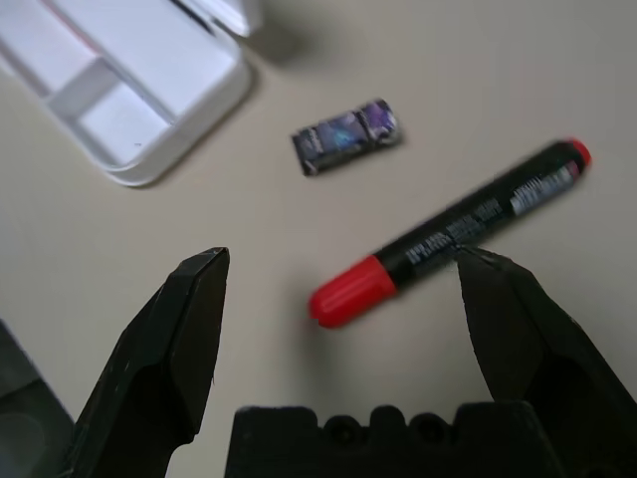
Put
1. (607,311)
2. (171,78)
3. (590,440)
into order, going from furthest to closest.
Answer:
1. (171,78)
2. (607,311)
3. (590,440)

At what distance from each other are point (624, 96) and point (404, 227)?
10.6cm

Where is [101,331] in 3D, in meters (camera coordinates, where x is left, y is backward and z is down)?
(0.089, -0.165, 0.039)

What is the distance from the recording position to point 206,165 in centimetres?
18.1

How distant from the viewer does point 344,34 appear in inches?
7.52

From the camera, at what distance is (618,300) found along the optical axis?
0.456 feet

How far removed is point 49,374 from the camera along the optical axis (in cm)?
16.3

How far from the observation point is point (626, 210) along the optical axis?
0.147 m

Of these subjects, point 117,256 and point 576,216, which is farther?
point 117,256

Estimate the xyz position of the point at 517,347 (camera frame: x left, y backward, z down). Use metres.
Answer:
(-0.045, -0.085, 0.024)

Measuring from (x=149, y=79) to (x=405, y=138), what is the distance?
0.423ft

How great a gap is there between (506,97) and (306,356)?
138 mm

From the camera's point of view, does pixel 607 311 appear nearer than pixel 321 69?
Yes

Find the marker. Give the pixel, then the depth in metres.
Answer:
(449,231), 0.149 metres

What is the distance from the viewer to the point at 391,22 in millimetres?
188

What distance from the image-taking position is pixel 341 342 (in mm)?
151

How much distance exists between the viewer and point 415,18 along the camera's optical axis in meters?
0.187

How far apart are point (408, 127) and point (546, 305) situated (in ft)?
0.352
